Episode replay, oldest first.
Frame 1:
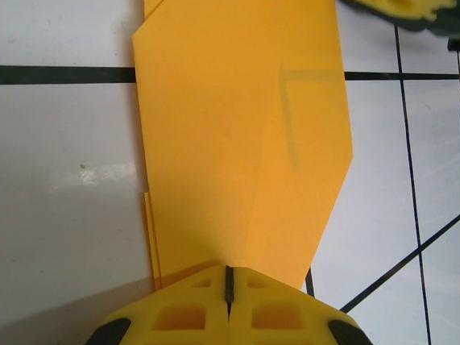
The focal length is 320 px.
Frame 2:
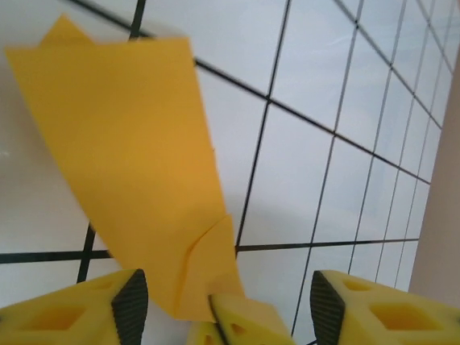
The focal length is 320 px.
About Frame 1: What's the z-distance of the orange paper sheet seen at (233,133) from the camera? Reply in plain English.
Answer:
Depth: 0.100 m.
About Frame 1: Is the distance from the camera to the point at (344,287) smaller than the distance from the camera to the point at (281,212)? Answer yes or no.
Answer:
no
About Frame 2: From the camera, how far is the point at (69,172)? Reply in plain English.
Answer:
Approximately 0.127 m.
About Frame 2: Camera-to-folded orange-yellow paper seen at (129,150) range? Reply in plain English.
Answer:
It's 0.143 m away.
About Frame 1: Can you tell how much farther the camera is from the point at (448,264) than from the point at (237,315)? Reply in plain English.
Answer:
Around 0.149 m, I think.
